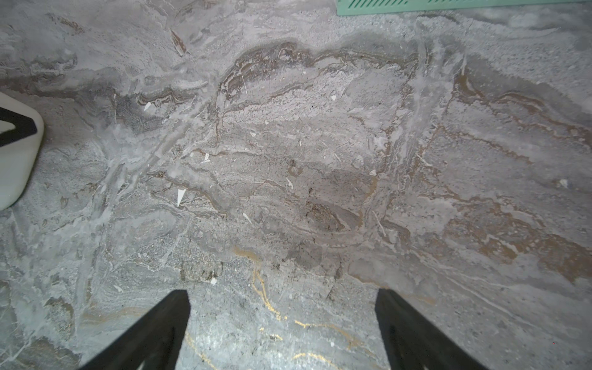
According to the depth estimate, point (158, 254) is 22 cm from the camera.
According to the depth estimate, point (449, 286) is 17 cm from the camera.
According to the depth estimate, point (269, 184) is 22 cm from the camera.
